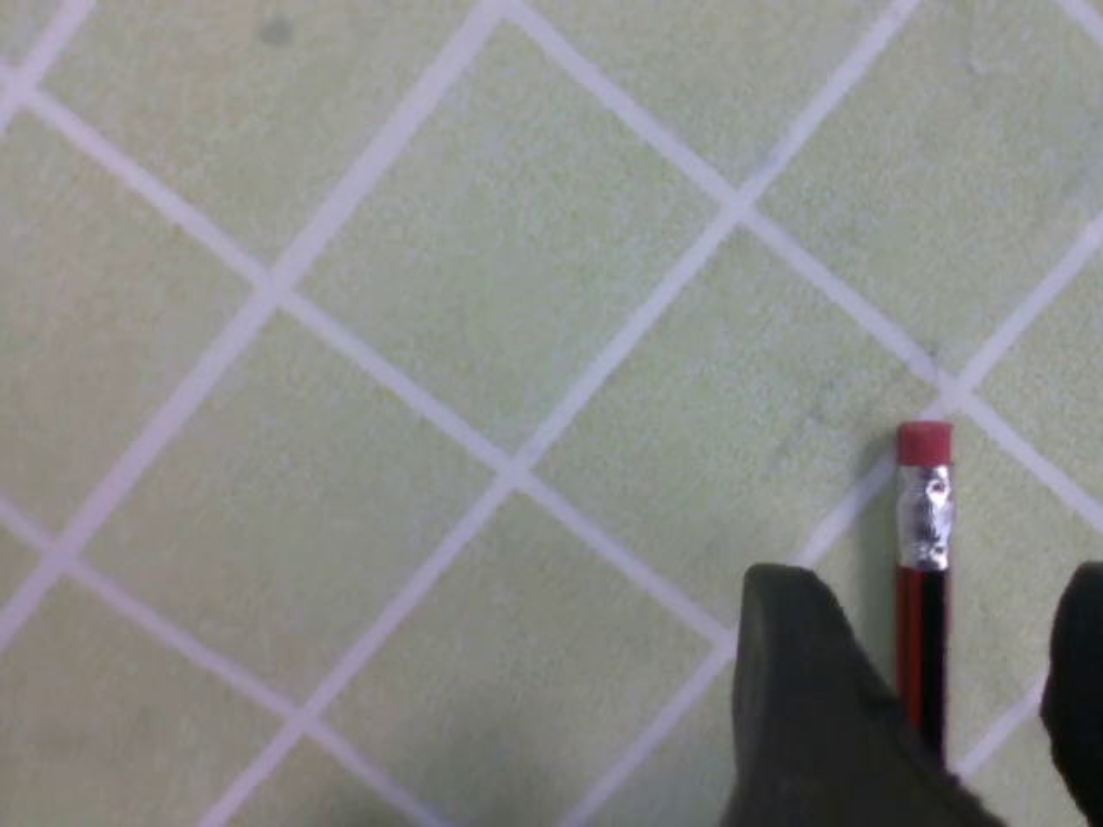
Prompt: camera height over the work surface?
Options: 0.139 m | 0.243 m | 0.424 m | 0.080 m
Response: 0.139 m

